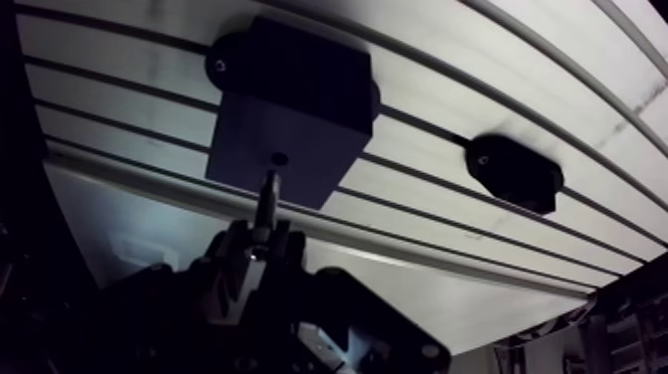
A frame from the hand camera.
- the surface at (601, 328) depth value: 371 cm
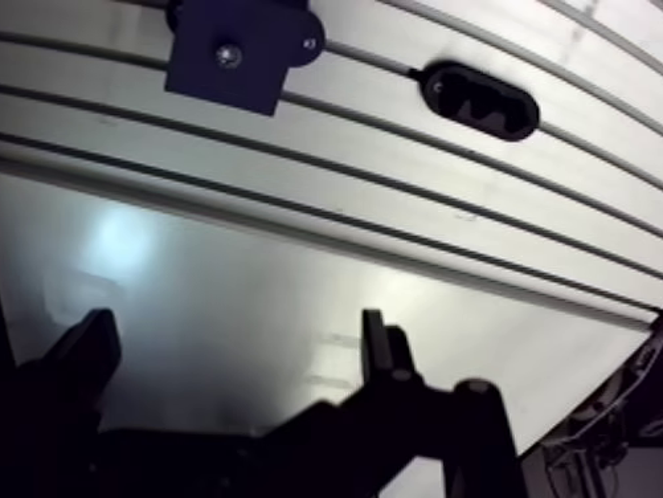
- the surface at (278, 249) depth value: 47 cm
